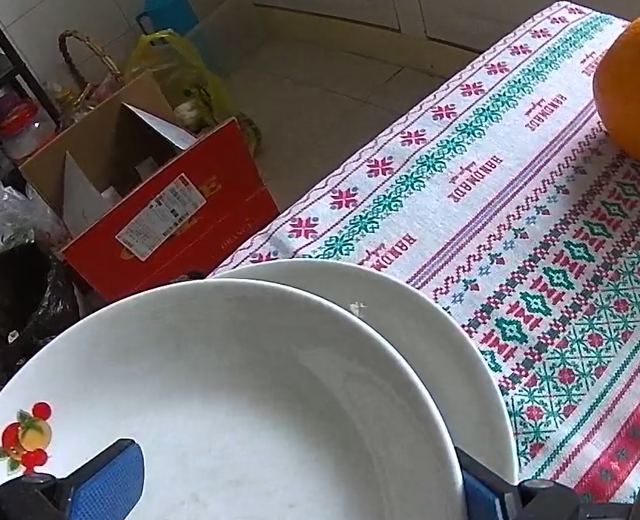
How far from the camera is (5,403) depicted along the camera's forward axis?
0.534 ft

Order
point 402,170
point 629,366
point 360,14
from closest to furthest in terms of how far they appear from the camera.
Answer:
point 629,366
point 402,170
point 360,14

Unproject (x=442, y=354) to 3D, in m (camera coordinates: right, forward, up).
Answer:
(0.042, 0.184, -0.032)

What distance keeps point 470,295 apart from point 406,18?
1.150 m

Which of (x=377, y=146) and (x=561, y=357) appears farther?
(x=377, y=146)

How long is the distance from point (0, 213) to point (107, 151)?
0.264 m

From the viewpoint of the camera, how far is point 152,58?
3.664ft

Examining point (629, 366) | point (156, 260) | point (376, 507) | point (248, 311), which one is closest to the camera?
point (376, 507)

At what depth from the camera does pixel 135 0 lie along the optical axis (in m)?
1.484

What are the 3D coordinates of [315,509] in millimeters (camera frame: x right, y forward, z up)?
(-1, 140, -68)

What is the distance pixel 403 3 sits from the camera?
1.177 meters

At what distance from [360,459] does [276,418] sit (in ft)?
0.098

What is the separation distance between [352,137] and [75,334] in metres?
1.109

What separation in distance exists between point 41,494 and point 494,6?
3.764 feet

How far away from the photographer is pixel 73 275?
2.677 feet

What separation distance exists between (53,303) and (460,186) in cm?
67.9

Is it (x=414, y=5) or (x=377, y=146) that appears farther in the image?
(x=414, y=5)

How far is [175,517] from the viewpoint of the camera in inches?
5.87

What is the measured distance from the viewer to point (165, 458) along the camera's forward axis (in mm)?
162

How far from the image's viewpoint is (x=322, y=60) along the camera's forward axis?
1465 millimetres

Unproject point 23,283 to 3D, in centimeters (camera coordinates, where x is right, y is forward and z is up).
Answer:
(-53.0, 89.0, -3.1)

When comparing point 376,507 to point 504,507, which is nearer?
point 504,507

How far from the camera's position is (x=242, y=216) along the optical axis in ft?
2.788
